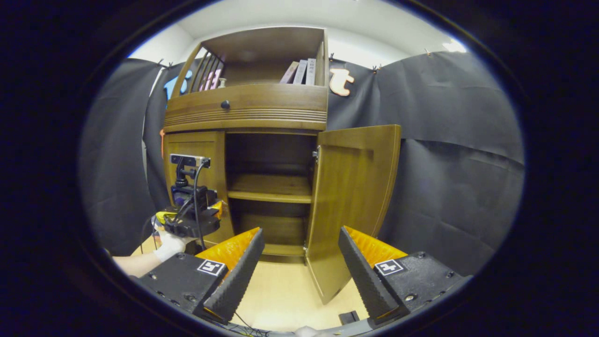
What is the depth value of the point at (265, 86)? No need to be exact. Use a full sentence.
The scene depth at the point at (265, 86) is 14 in.
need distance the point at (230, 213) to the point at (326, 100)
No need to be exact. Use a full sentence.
The actual distance between the point at (230, 213) and the point at (326, 100) is close to 20 in.
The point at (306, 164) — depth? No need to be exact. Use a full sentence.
The z-distance from the camera to the point at (306, 164) is 32 in.
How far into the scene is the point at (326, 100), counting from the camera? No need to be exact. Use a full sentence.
The distance from the camera to the point at (326, 100) is 14 in.
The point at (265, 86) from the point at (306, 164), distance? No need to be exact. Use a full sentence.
As the crow flies, the point at (265, 86) to the point at (306, 164) is 21 in.
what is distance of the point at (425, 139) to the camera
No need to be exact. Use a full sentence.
The point at (425, 139) has a depth from the camera of 22 in.
